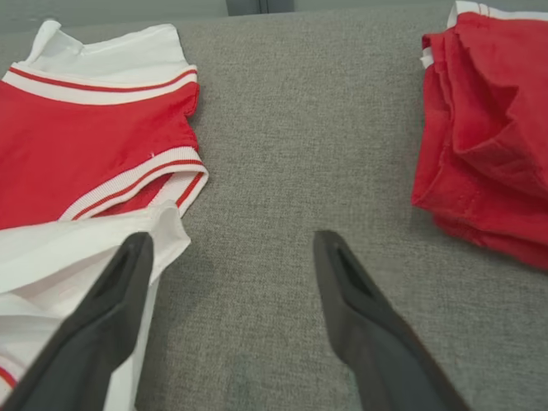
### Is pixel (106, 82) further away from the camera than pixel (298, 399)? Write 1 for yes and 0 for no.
1

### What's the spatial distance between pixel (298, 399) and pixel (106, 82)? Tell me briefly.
Roughly 9 inches in a straight line.

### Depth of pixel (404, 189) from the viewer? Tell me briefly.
8 inches or so.

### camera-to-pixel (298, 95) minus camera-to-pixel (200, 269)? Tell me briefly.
by 3 inches

